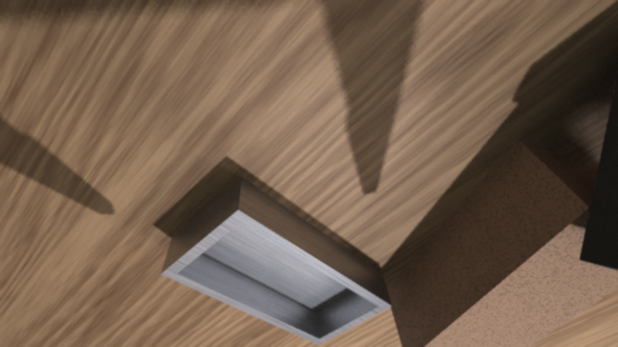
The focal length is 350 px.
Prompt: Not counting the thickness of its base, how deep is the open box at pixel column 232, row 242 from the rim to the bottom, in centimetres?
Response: approximately 1.3 centimetres

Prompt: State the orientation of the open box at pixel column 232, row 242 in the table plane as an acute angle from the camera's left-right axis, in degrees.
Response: approximately 47°

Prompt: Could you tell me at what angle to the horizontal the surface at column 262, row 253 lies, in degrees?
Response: approximately 0°

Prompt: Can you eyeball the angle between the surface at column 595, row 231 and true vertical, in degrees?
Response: approximately 0°

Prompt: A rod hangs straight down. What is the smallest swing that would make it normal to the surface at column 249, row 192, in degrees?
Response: approximately 90°

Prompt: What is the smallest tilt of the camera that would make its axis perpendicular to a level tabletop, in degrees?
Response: approximately 38°

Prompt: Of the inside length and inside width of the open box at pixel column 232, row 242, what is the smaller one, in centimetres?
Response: approximately 3.6 centimetres

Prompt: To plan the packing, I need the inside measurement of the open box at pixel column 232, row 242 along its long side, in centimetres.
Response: approximately 8.0 centimetres

